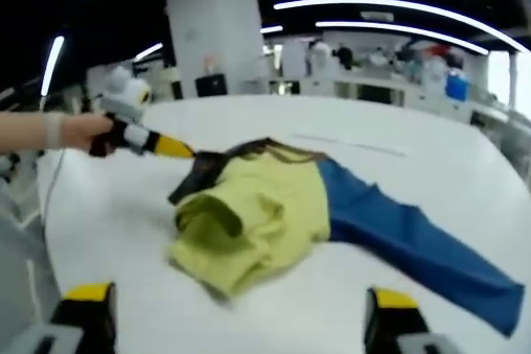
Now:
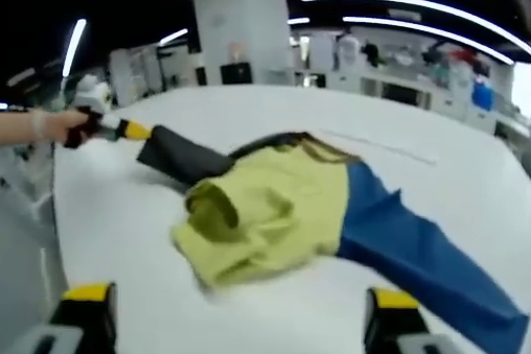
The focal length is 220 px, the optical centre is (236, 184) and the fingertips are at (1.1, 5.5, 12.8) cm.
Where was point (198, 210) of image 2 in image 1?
[191, 226]
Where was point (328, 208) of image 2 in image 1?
[313, 206]
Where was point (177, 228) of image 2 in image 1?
[171, 246]
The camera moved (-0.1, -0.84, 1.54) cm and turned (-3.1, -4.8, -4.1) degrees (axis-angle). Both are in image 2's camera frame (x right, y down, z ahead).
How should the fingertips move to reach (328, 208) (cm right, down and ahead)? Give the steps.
Match in image 1: (313, 206)
Lens distortion: small
Without the rotation = (313, 206) rotated by (3.1, 4.8, 4.1) degrees = (333, 201)
Parallax in y = 201 - 208 = -7 px, too small to triangulate
Estimated depth: about 26.1 cm
Right of the camera: about 11.7 cm
Down from the camera: about 3.1 cm
Offset = (right, down, depth) - fingertips = (11.7, 3.1, 26.1) - (1.1, 5.5, 12.8) = (10.6, -2.4, 13.3) cm
Between the fingers? no
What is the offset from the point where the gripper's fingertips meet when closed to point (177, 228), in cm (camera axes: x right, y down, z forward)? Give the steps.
Match in image 1: (171, 246)
Lens distortion: too large to triangulate
Estimated depth: about 26.0 cm
Right of the camera: about -7.3 cm
Down from the camera: about 5.4 cm
Offset = (right, down, depth) - fingertips = (-7.3, 5.4, 26.0) - (1.1, 5.5, 12.8) = (-8.4, -0.1, 13.2) cm
Between the fingers? no
